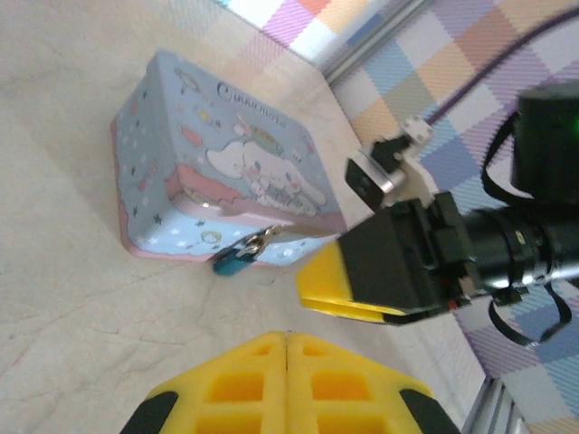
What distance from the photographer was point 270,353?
78mm

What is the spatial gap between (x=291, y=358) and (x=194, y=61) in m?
0.426

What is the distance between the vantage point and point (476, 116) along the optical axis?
0.693 m

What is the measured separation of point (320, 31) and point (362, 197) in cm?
58.5

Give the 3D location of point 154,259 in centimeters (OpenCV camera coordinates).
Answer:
(-9.0, 2.8, 24.6)

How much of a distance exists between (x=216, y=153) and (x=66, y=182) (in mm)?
98

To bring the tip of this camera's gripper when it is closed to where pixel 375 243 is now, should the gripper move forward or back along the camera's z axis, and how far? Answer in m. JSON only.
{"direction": "forward", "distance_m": 0.105}

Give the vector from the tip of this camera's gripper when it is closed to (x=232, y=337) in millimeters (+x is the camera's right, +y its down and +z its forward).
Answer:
(-39, 53, 167)

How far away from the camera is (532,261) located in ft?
0.682

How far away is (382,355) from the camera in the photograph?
0.397 meters

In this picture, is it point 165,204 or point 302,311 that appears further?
point 302,311

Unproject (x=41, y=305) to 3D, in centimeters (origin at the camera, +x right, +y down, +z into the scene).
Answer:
(-12.6, 4.5, 18.2)

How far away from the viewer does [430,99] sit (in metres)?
0.745

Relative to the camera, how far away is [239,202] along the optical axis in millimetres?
222

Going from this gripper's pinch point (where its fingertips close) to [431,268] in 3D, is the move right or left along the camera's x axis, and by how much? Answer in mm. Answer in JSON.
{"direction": "right", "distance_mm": 80}

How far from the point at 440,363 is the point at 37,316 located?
0.493m

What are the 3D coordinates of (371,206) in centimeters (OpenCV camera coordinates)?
(6.9, -0.9, 28.2)

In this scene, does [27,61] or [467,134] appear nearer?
[27,61]

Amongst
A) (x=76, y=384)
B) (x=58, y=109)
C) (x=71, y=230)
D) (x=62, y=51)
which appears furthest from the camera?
(x=62, y=51)

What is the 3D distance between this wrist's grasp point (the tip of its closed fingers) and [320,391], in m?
0.021

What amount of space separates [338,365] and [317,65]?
2.782ft

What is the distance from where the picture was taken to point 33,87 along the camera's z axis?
0.801 ft

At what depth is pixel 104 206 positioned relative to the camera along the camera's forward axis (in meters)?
0.238

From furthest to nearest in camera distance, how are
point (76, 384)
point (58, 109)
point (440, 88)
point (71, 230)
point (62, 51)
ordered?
point (440, 88)
point (62, 51)
point (58, 109)
point (71, 230)
point (76, 384)

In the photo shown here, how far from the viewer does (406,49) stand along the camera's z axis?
2.550 feet

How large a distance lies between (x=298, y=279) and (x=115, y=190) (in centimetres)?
14.4

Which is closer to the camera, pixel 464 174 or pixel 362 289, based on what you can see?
pixel 362 289
